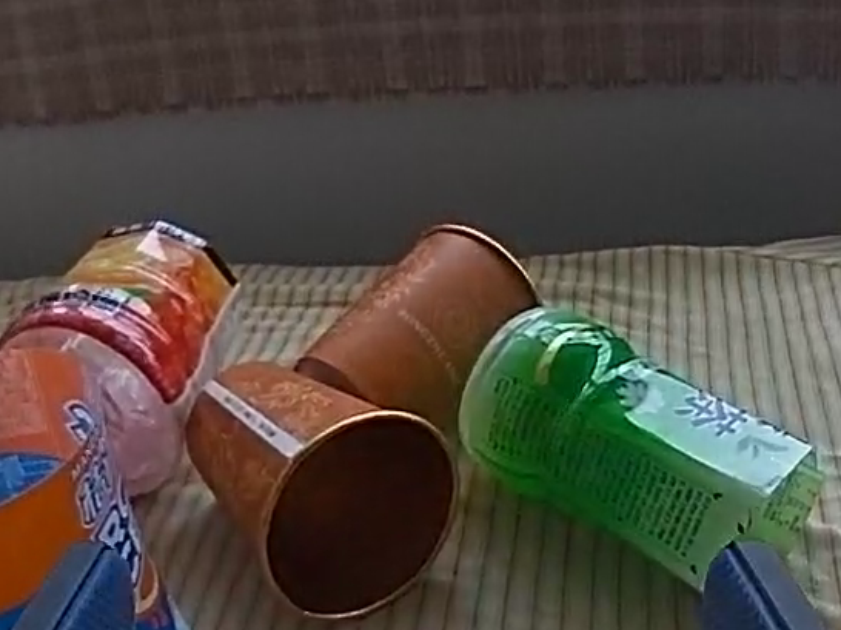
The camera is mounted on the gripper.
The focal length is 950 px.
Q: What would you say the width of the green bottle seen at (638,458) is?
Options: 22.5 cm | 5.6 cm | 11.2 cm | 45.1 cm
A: 5.6 cm
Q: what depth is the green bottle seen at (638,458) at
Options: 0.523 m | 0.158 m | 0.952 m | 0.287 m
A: 0.287 m
